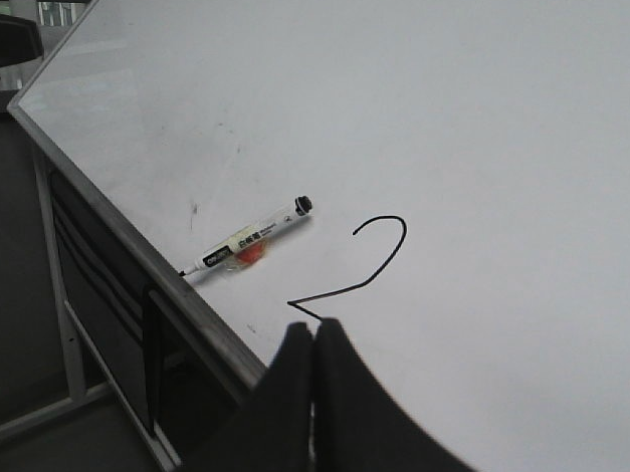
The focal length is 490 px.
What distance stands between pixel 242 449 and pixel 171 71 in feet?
2.036

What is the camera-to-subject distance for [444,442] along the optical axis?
0.295 m

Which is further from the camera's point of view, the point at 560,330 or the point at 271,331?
the point at 271,331

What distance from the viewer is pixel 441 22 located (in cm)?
42.6

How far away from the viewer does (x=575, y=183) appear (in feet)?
1.033

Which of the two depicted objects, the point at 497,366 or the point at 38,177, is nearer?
the point at 497,366

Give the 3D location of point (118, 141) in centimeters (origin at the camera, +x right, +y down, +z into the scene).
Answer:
(-24.5, -11.9, 61.6)

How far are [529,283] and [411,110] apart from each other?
0.569 ft

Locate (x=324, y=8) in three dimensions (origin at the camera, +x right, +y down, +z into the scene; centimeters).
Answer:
(1.0, -24.0, 51.5)

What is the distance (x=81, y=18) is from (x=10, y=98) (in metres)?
0.196

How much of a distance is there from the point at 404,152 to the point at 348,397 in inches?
13.10

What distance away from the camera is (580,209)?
1.009ft

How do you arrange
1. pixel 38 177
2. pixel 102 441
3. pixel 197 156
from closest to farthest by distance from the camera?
1. pixel 197 156
2. pixel 38 177
3. pixel 102 441

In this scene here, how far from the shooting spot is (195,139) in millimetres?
537

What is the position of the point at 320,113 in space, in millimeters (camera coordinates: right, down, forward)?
(5, -114, 457)

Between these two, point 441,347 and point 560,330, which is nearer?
point 560,330

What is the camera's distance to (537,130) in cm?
34.2

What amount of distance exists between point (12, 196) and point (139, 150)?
0.537 m

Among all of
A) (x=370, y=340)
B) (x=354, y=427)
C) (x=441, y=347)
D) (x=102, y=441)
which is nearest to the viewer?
(x=354, y=427)

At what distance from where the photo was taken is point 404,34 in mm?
443

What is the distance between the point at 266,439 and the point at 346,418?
0.040ft

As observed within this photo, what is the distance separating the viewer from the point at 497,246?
0.324m

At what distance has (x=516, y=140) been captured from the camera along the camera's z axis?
34.7cm
